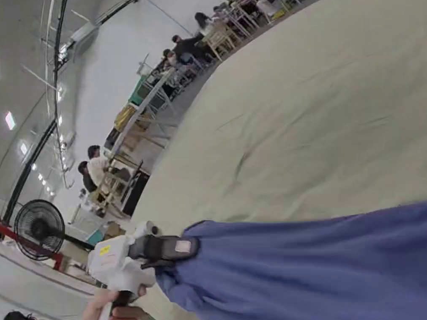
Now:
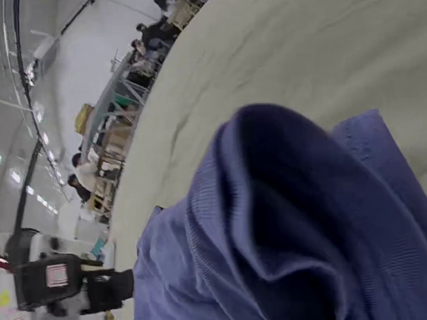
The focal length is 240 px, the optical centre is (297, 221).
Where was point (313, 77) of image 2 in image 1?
[347, 160]
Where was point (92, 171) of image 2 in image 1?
[103, 165]
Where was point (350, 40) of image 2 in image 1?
[368, 145]
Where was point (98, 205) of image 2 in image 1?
[101, 199]
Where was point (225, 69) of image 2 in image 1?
[286, 130]
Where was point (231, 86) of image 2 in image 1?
[292, 145]
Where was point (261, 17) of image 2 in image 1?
[315, 99]
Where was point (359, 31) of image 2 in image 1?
[373, 141]
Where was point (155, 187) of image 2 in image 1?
[212, 196]
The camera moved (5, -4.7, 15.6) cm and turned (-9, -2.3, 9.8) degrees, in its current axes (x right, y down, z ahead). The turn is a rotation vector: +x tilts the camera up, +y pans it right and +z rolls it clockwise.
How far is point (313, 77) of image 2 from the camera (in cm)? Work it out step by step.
Same point in image 1: (347, 160)
Lens distortion: too large to triangulate
Depth by eye ≈ 13.9 cm
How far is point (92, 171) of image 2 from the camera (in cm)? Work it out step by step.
Same point in image 1: (103, 165)
Lens distortion: too large to triangulate
Depth by eye ≈ 283.2 cm
